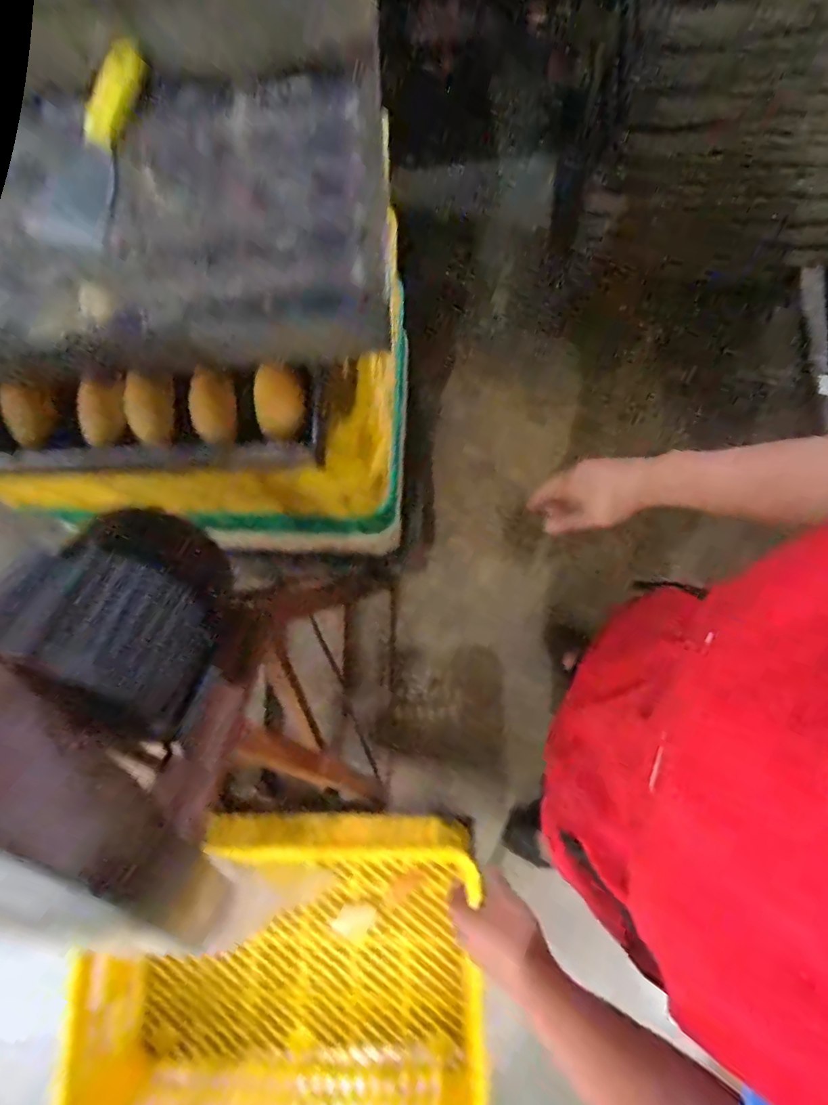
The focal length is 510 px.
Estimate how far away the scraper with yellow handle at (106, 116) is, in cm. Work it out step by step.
Endpoints: (135, 42), (37, 240)
Real size ≈ 20.6 cm
Size in the image = √((135 − 37)² + (240 − 42)²) = 221 px
Distance from the camera = focal length × real size ÷ size in the image = 510 × 20.6 ÷ 221 = 47.5 cm
